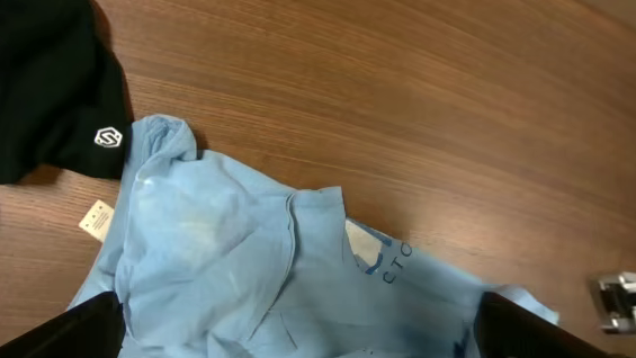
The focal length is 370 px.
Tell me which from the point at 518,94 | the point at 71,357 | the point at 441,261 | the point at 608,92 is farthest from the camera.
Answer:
the point at 608,92

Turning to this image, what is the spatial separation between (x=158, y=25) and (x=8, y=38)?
0.11m

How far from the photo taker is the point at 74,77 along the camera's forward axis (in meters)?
0.26

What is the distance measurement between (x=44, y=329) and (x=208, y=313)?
0.24 meters

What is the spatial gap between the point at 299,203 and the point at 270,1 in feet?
0.62

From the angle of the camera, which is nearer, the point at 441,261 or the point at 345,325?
the point at 345,325

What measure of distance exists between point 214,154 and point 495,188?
0.31 m

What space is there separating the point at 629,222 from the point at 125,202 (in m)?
0.59

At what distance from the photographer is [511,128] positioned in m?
0.42

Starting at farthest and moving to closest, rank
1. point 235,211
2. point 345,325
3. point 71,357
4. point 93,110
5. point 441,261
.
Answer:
point 441,261 > point 345,325 > point 235,211 > point 93,110 > point 71,357

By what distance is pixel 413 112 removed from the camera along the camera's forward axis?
0.38 m

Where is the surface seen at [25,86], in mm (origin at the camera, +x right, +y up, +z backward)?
(-205, 65, -245)

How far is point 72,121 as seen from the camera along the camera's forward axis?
0.872ft

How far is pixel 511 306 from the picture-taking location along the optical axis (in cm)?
8.4

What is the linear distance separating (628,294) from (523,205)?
0.596 feet

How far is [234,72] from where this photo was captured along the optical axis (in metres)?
0.32

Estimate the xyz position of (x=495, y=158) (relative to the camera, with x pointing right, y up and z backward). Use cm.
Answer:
(19.8, 2.3, -41.5)

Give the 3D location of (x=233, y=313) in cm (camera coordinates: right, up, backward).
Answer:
(-7.1, -11.3, -30.4)

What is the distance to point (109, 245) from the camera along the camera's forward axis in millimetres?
280

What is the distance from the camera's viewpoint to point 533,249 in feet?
1.42

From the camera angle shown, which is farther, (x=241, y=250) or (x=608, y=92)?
(x=608, y=92)

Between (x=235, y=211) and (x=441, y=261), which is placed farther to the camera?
(x=441, y=261)

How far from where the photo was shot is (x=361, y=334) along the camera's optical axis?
35.7 centimetres
